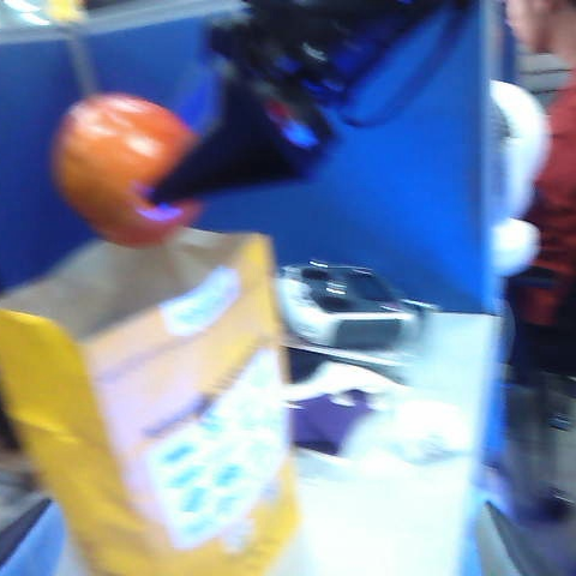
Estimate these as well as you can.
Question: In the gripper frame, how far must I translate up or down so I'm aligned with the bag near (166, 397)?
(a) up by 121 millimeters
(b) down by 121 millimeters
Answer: (b)

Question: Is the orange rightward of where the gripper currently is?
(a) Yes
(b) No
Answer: (b)

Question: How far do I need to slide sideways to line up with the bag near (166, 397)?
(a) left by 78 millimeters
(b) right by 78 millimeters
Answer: (a)

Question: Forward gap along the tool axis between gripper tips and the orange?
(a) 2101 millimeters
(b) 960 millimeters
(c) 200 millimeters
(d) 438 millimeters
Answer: (c)

